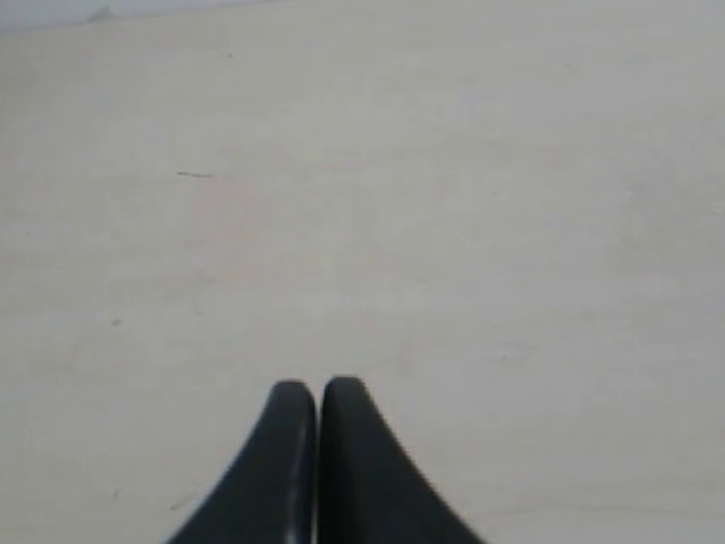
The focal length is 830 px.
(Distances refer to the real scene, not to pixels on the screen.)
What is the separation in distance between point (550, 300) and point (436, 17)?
29.1cm

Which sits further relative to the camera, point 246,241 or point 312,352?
point 246,241

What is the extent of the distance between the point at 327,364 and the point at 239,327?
0.048 m

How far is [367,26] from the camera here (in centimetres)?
58.4

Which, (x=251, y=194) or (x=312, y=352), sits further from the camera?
(x=251, y=194)

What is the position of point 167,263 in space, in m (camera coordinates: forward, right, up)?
(0.412, -0.098, 0.004)

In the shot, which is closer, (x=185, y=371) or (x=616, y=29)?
(x=185, y=371)

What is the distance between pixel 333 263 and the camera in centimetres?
39.7

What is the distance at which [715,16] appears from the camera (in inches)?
20.93

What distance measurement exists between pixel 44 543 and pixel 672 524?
216 mm

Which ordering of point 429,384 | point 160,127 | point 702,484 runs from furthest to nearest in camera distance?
point 160,127, point 429,384, point 702,484

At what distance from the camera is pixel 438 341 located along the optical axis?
13.88 inches

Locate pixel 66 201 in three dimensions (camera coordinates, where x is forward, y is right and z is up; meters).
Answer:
(0.462, -0.168, 0.040)

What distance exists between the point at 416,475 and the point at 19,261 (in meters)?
0.383

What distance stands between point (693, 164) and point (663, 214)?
45mm

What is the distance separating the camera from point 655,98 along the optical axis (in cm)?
47.0

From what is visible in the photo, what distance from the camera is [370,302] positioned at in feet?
1.227

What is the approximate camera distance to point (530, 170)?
1.421ft

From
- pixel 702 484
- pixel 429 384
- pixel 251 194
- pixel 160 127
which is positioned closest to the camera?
pixel 702 484

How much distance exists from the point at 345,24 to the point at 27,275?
296mm

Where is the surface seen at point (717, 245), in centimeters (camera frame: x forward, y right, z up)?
(37.7, 15.7, 1.2)

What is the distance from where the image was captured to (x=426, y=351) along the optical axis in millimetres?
349

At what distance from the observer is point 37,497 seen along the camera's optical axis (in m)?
0.317
